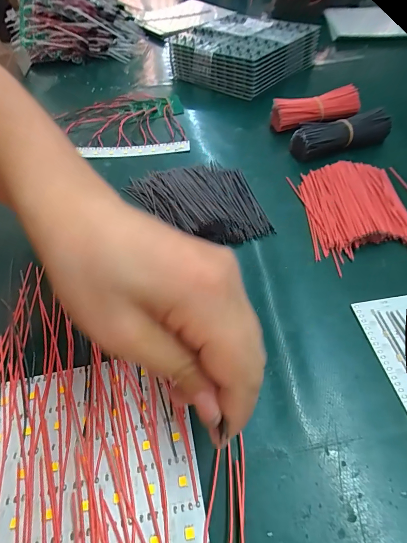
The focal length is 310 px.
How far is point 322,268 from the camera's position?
28.1 centimetres

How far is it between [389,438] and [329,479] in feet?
0.155

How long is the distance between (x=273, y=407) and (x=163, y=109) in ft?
1.531

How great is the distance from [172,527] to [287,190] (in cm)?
32.2

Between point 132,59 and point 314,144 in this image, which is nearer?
point 314,144

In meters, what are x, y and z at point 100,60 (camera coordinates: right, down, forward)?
(-0.224, -0.457, 0.674)

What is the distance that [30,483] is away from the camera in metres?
0.190

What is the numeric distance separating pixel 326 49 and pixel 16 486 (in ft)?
2.427

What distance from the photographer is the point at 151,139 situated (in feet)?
1.498

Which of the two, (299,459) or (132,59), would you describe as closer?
(299,459)

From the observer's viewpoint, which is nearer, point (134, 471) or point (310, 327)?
point (134, 471)

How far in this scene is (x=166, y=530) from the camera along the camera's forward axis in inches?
6.70

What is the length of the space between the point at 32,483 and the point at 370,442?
0.688 ft

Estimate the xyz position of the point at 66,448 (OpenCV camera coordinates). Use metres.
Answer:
(-0.088, 0.114, 0.200)

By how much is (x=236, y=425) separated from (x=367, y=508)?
106 mm

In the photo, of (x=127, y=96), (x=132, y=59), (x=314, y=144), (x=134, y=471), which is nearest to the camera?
(x=134, y=471)

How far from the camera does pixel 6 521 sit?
17.8cm

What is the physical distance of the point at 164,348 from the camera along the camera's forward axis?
13.2cm

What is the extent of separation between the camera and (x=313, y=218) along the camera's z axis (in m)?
0.319

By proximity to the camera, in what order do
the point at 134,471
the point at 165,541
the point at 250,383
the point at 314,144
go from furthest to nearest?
1. the point at 314,144
2. the point at 134,471
3. the point at 165,541
4. the point at 250,383

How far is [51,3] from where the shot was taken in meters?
0.620

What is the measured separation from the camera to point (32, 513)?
0.589 feet

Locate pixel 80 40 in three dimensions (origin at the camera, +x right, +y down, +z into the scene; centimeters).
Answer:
(-25.9, -48.8, 65.5)
